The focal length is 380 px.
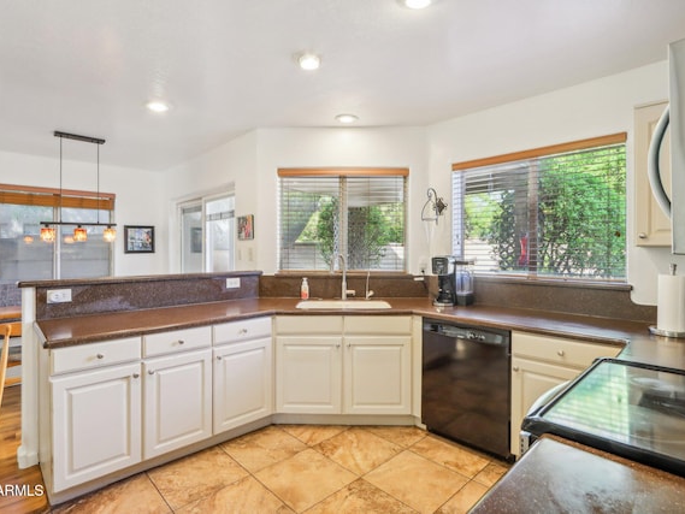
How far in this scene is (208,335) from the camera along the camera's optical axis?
237cm

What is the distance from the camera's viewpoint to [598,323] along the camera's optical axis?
89.0 inches

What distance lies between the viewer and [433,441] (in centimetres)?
257

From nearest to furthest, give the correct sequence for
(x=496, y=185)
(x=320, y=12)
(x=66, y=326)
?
(x=320, y=12) → (x=66, y=326) → (x=496, y=185)

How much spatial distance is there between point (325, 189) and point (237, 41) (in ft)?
5.19

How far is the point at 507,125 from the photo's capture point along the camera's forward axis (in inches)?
113

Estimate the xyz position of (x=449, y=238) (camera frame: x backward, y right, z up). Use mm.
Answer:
(-3179, 899, 151)

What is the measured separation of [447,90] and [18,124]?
3580mm

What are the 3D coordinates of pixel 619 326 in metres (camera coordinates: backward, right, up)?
(-2.16, 1.58, -0.40)

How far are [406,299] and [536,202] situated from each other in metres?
1.25

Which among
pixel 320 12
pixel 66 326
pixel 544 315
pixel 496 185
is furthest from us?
pixel 496 185

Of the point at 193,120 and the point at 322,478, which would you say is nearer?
the point at 322,478

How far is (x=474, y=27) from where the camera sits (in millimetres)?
1874

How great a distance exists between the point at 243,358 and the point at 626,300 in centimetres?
246

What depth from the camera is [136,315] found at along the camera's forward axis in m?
2.47

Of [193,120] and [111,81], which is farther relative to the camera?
[193,120]

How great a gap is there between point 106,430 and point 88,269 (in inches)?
140

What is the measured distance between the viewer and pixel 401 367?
8.92 feet

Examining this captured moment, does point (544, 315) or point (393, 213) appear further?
point (393, 213)

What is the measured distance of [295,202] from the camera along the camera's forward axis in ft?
11.3

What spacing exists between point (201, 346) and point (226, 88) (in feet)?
5.65

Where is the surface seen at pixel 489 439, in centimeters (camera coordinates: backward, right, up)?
(-233, 90, -112)

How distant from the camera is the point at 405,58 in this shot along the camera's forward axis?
85.6 inches
